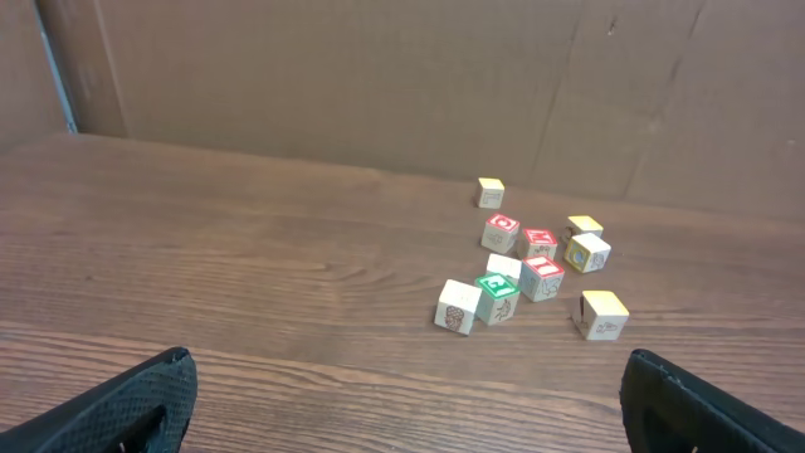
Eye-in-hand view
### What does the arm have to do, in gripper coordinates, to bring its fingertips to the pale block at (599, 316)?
right: 162 millimeters / down: 142 millimeters / forward: 199 millimeters

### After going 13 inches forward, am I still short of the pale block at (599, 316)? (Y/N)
N

